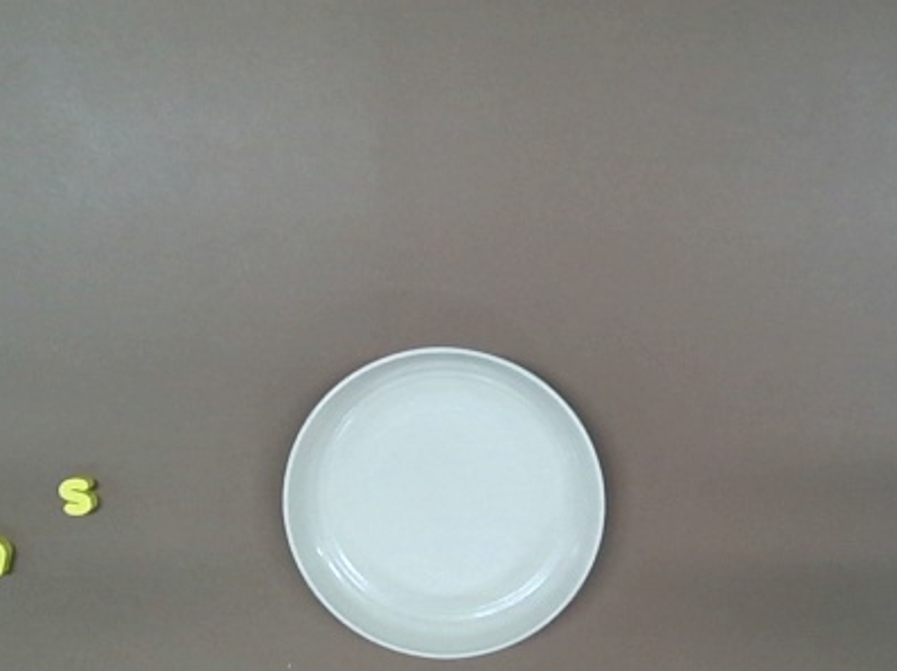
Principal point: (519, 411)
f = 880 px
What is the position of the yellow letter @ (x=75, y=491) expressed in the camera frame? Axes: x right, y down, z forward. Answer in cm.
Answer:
-28.6, 5.2, 55.9
